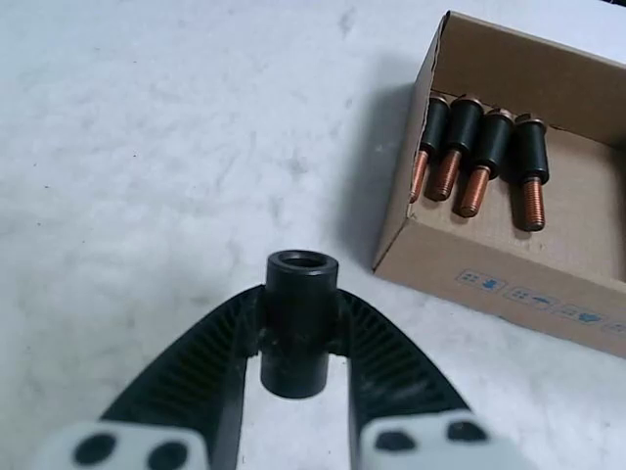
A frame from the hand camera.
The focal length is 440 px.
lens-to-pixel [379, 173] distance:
24.6 centimetres
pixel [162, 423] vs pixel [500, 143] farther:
pixel [500, 143]
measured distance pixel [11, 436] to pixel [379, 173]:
20.0 centimetres
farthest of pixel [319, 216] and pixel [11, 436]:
pixel [319, 216]
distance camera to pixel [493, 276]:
18.3 centimetres
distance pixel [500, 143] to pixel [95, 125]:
21.8 centimetres
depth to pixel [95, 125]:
23.6 centimetres
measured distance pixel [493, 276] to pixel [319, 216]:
8.8 centimetres
